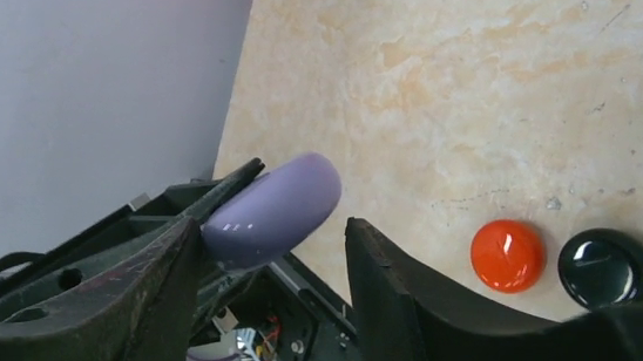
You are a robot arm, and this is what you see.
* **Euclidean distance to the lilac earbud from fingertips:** 2.3 centimetres
